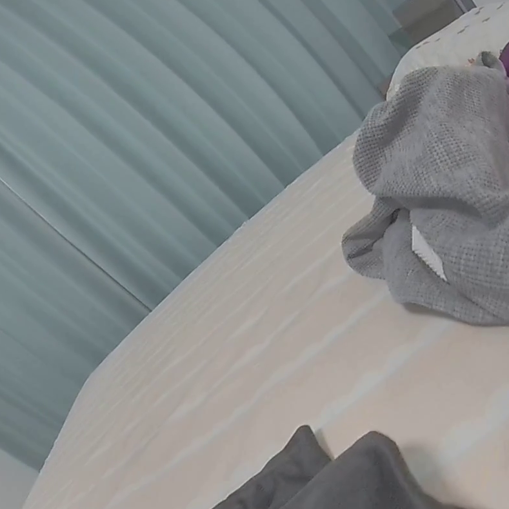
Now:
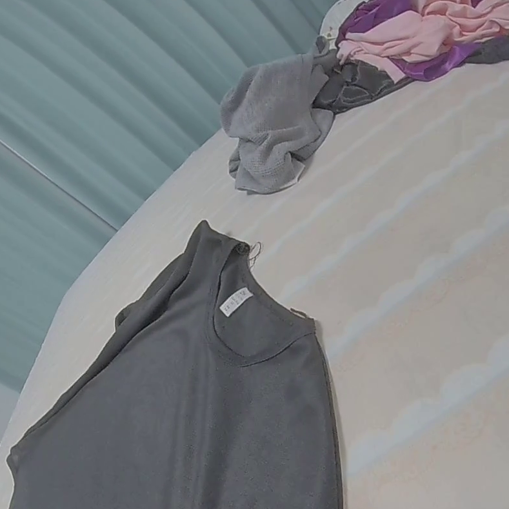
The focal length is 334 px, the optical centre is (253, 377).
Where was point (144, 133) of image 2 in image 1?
[186, 200]
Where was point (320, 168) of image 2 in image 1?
out of view
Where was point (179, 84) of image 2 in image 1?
[226, 146]
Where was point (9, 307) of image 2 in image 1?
[29, 381]
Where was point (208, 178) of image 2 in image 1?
[283, 260]
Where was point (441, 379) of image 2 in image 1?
out of view
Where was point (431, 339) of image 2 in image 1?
out of view
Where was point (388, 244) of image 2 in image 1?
out of view
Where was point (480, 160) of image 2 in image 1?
out of view
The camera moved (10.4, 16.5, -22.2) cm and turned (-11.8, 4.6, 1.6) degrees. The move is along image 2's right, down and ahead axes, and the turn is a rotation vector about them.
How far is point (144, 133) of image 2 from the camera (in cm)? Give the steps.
Same point in image 1: (186, 200)
Lens distortion: too large to triangulate
Depth ≈ 126.0 cm
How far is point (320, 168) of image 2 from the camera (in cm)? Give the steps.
Same point in image 1: out of view, so can't triangulate
Depth ≈ 34.9 cm
